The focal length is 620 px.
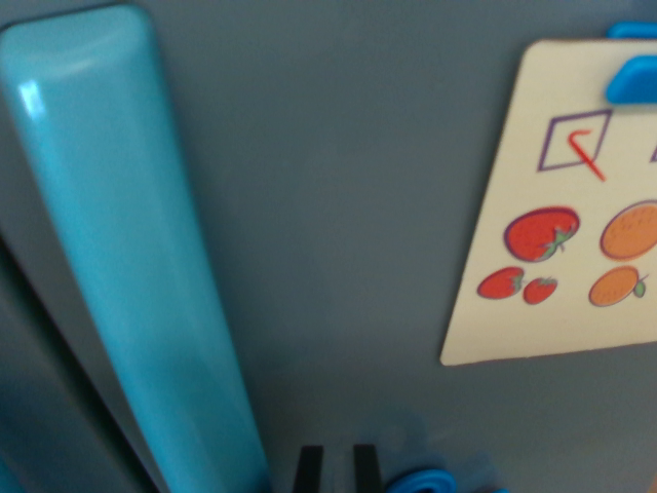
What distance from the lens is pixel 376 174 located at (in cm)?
10.8

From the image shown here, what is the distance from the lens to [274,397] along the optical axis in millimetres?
133

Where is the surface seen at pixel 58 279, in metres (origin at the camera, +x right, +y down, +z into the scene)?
(-0.045, 0.004, 0.104)

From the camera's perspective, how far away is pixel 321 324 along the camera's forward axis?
12.4 centimetres

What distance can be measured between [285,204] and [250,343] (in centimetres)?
3.1

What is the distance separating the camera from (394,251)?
118 millimetres

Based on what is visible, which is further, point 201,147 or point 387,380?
point 387,380

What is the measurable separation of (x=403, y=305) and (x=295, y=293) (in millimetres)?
23

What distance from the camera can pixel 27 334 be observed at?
0.345 feet

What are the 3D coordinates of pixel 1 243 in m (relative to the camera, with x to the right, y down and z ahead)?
(-0.052, -0.001, 0.099)

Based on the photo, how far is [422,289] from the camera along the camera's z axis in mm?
125

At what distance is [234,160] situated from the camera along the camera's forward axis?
10.1 centimetres

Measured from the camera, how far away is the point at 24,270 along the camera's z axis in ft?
0.34

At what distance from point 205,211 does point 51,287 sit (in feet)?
0.09

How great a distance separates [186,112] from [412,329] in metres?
0.06

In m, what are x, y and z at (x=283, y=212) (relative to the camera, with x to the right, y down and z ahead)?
(-0.008, -0.007, 0.108)

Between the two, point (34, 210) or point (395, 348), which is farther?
point (395, 348)

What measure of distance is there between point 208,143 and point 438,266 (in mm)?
51

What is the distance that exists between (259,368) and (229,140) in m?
0.05

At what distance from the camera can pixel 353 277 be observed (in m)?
0.12
